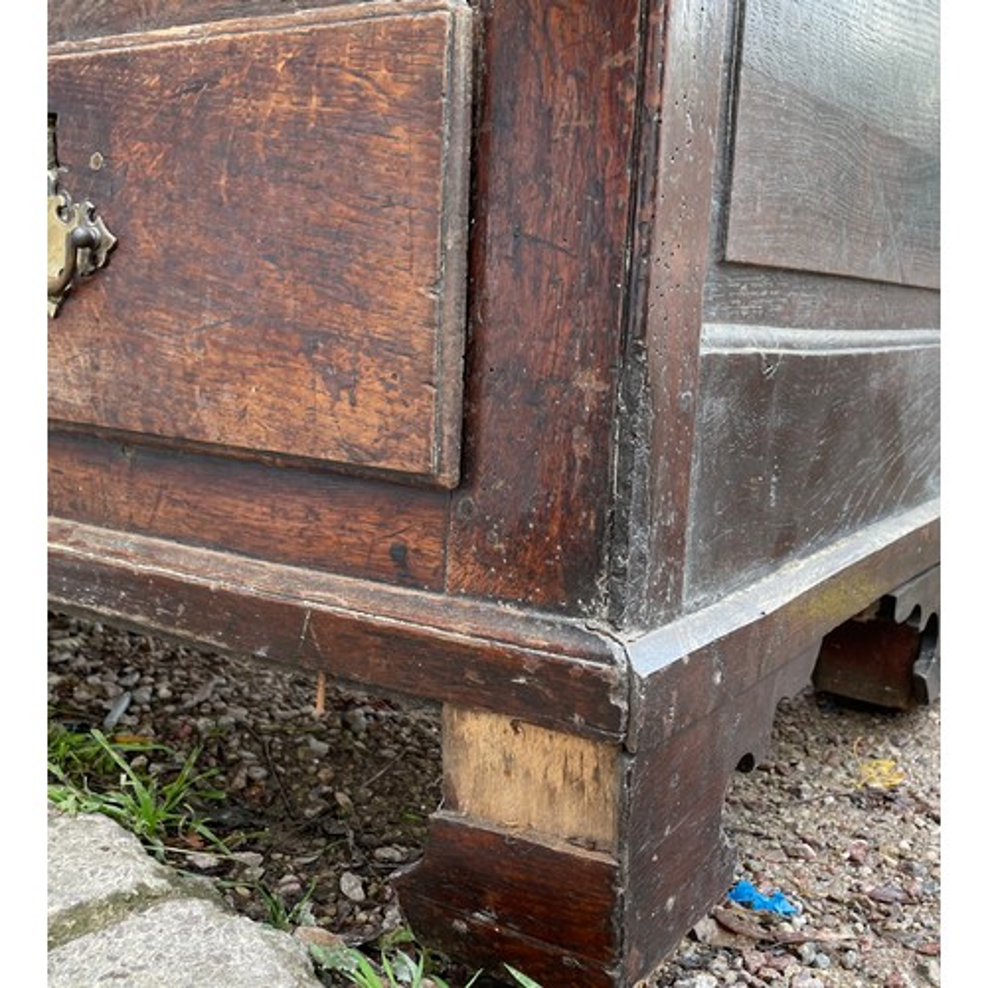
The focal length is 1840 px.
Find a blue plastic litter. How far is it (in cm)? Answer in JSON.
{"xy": [761, 900], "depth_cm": 112.5}
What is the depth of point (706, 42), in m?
0.91
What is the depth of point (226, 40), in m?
0.99
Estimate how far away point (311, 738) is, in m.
1.35
